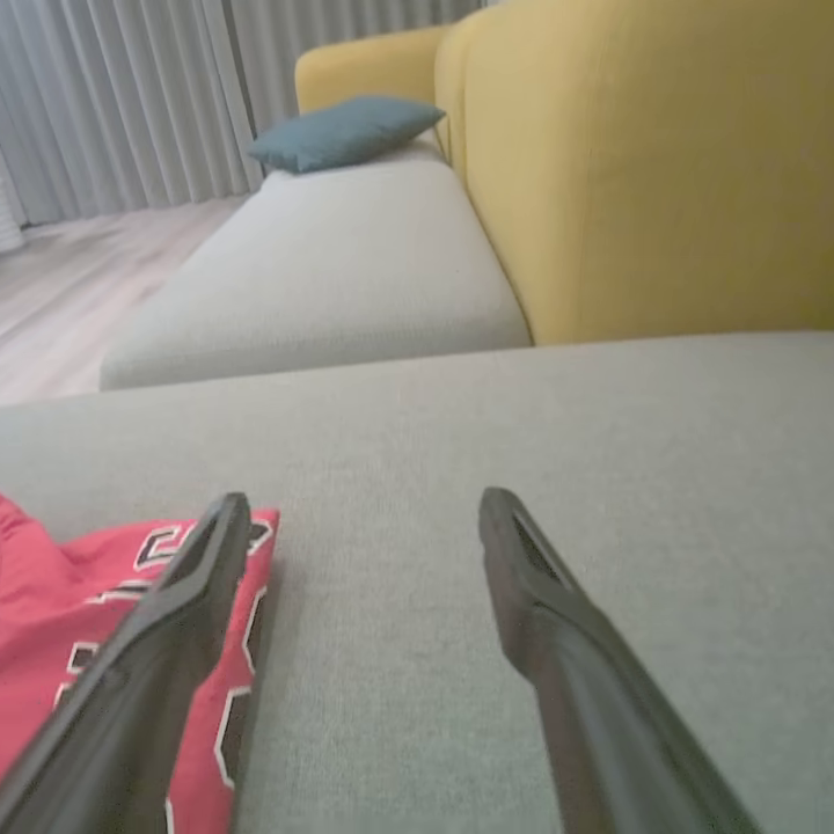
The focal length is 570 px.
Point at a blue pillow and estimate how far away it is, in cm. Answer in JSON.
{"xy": [342, 134], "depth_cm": 157.8}
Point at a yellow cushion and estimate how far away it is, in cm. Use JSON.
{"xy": [687, 125], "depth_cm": 47.5}
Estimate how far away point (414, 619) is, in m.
0.27
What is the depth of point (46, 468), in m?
0.43
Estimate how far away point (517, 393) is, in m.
0.42
